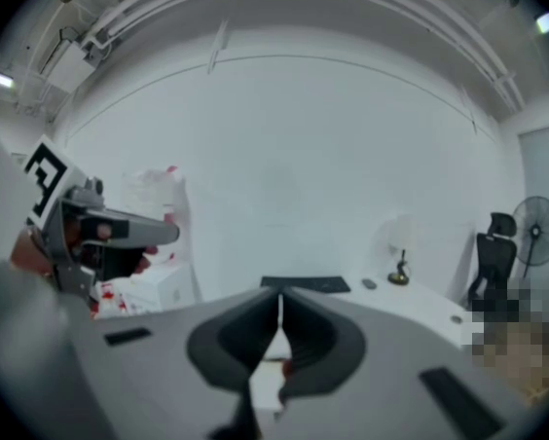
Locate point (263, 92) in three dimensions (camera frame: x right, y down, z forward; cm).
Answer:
(-6.9, -72.4, 67.8)

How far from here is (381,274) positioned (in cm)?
73.3

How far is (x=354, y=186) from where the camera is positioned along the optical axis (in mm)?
698

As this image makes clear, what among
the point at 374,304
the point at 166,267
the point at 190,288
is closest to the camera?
the point at 374,304

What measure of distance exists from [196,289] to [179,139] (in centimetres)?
91.6

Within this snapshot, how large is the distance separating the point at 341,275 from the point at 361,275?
130mm

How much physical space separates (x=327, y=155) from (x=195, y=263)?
949mm

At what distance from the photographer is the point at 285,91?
670mm

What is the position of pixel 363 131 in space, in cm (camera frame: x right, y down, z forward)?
(49.5, -49.3, 66.4)

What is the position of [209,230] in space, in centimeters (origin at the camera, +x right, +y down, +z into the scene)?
(-35.2, 5.6, 76.4)

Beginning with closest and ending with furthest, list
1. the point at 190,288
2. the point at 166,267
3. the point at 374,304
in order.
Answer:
1. the point at 374,304
2. the point at 166,267
3. the point at 190,288

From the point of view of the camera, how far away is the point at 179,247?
760 mm

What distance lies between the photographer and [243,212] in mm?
746

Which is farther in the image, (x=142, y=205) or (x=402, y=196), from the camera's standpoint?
(x=402, y=196)

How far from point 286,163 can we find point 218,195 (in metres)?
0.392

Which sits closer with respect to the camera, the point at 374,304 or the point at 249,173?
the point at 374,304

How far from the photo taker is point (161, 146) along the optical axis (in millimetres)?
740

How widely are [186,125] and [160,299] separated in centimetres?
94.7

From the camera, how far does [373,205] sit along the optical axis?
701mm

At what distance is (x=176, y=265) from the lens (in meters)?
0.689

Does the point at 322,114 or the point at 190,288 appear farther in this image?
the point at 190,288

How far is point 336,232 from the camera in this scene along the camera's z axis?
2.386ft

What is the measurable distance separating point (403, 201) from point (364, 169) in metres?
0.316
